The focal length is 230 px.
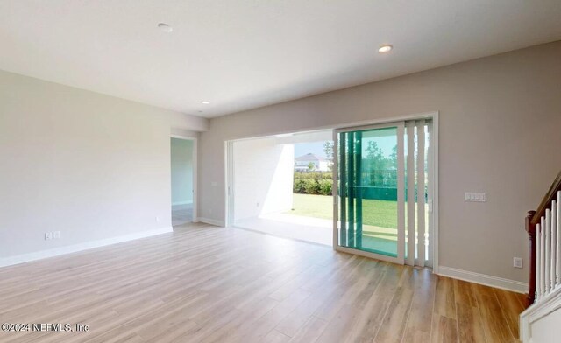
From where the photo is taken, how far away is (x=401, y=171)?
354cm

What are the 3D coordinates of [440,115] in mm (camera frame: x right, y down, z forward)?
(2202, -766, 3209)

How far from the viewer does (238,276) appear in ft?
10.4

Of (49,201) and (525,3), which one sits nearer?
(525,3)

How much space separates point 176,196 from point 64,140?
612 centimetres

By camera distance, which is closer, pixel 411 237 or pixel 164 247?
pixel 411 237

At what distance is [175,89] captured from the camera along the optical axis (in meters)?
4.14

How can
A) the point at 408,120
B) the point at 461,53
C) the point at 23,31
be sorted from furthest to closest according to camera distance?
1. the point at 408,120
2. the point at 461,53
3. the point at 23,31

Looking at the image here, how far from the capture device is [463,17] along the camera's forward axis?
2172mm

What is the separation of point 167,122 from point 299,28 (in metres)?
4.26

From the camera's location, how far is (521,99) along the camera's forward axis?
2.71 meters

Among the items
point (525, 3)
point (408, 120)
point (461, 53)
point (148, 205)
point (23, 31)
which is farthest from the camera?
point (148, 205)

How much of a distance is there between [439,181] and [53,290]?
5.06 metres

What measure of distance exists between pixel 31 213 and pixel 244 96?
393 cm

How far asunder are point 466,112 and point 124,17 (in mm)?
4038

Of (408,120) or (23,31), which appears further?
(408,120)

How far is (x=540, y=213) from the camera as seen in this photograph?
1985 millimetres

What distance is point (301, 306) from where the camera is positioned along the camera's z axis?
8.02 feet

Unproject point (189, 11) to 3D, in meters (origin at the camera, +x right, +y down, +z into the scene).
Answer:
(-0.82, -1.45, 2.11)

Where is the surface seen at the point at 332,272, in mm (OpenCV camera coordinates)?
(736, 1429, 3291)

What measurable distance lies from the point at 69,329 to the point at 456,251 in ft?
14.3

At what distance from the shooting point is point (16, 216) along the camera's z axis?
3.52 meters

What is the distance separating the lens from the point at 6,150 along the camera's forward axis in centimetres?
345
